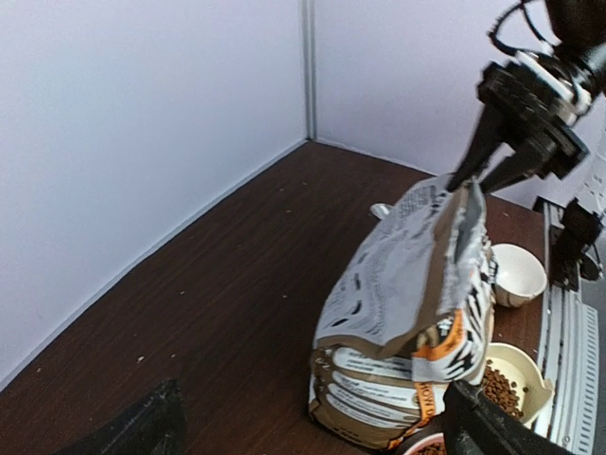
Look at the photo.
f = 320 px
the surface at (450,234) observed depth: 162 mm
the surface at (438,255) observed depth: 167 mm
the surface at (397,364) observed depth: 237 mm
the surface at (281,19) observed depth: 697 mm
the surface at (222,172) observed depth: 728 mm
